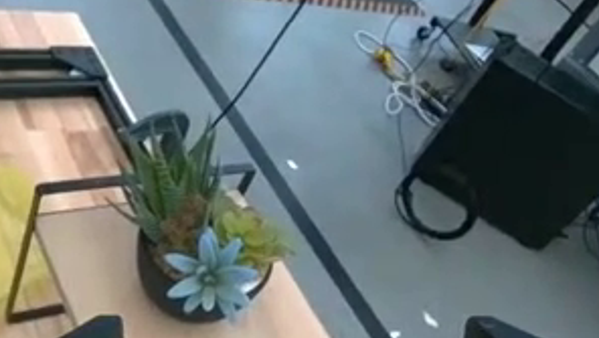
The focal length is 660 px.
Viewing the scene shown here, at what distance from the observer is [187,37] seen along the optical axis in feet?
9.126

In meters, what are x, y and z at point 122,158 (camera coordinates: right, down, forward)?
(-0.221, -0.012, 0.806)

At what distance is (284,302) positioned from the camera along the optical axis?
549 millimetres

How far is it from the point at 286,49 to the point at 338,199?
0.923 m

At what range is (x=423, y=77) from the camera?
328.4 cm

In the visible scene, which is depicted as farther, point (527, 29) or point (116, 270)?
point (527, 29)

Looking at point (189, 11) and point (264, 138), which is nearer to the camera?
point (264, 138)

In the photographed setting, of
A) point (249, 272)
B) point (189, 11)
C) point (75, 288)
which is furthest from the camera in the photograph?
point (189, 11)

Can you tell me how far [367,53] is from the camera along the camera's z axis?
132.12 inches

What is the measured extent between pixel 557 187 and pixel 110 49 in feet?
5.653

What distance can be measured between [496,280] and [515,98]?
0.654 m

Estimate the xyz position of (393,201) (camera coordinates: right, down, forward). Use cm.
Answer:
(34.8, 12.8, 253.7)

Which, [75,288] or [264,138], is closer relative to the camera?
[75,288]

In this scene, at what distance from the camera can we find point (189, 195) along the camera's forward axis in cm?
44.3

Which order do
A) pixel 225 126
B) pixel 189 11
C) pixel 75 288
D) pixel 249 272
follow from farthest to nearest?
pixel 189 11 > pixel 225 126 > pixel 75 288 > pixel 249 272

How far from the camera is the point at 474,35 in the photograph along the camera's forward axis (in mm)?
3387

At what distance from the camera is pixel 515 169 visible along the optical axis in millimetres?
2497

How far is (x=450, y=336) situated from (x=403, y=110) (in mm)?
1266

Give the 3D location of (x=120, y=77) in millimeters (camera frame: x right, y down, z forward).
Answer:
(-656, -329, 2386)

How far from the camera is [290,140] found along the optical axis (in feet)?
8.304

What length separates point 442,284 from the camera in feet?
7.532

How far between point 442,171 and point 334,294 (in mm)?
817

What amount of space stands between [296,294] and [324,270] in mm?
1550
